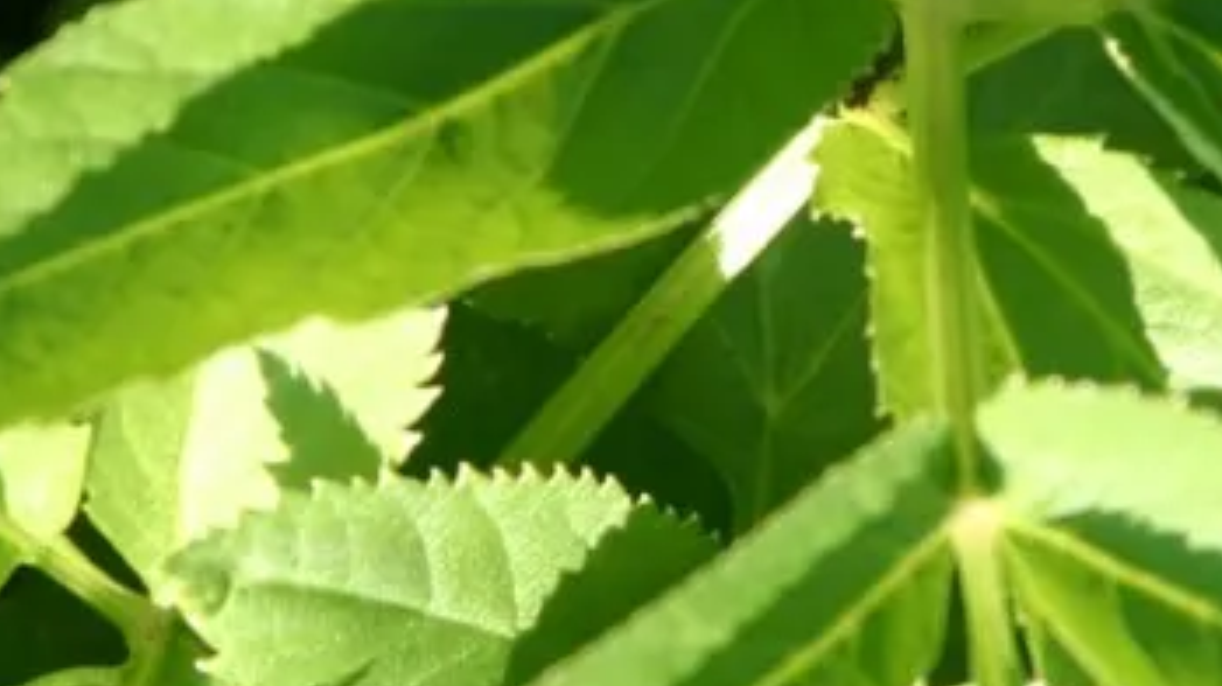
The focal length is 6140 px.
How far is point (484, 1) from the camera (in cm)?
36.5
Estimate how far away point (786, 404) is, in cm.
44.8
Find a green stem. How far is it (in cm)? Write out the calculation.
Position in the image: (667, 313)
Edge pixels: (523, 463), (814, 127)
Span in the image = √((814 − 523)² + (463 − 127)²) = 444 px
Physical span ≈ 3.0 cm
Distance from the camera = focal length × physical span / span in the image = 6140 × 3.0 / 444 = 41.5 cm
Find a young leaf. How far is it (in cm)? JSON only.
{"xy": [288, 166], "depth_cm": 35.3}
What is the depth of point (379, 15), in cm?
35.9
